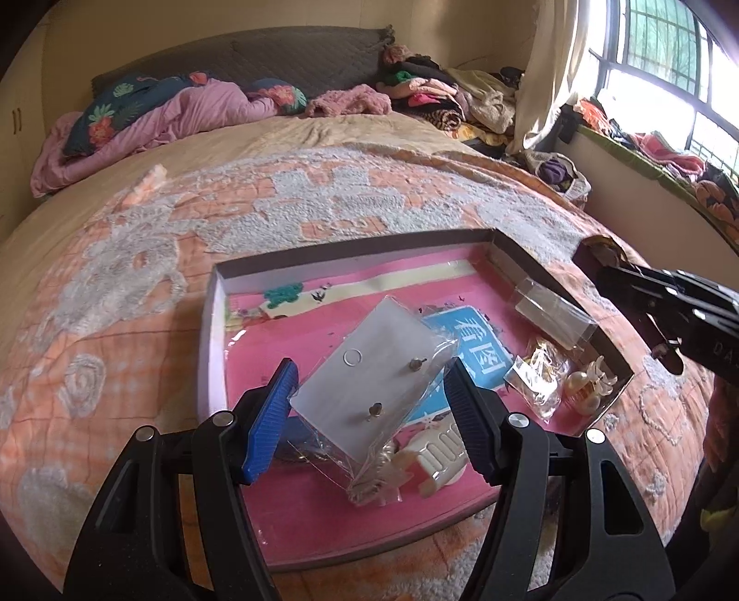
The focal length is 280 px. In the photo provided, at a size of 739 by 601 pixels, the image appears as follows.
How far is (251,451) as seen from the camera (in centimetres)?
6.4

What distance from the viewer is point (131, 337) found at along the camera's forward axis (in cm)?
18.4

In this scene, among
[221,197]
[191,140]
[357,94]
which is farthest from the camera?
[357,94]

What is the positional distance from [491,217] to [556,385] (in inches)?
12.15

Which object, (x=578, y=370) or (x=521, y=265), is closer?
(x=578, y=370)

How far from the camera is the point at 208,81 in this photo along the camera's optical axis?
1.080 m

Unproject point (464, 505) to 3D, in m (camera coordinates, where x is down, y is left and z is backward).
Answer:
(0.123, -0.056, -0.125)

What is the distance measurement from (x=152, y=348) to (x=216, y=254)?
13.6 cm

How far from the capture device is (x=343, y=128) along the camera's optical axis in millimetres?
863

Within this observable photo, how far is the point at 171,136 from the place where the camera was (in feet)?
2.910

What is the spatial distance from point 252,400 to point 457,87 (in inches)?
73.53

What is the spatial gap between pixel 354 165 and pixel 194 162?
0.456 meters

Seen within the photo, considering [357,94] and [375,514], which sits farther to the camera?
[357,94]

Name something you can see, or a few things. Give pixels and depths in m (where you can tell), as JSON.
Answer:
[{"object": "white earring card", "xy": [370, 370], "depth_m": 0.111}, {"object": "blue booklet", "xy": [476, 342], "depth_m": 0.219}, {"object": "shallow box", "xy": [351, 245], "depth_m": 0.260}, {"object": "clear plastic case", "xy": [554, 310]}, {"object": "white hair clip", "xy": [439, 453], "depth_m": 0.116}]

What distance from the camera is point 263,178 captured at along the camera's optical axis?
0.467 m

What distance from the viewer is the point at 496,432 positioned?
0.069m

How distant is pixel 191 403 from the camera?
0.161 m

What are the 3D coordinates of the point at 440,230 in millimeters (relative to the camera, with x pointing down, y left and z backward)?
(-66, -75, -284)
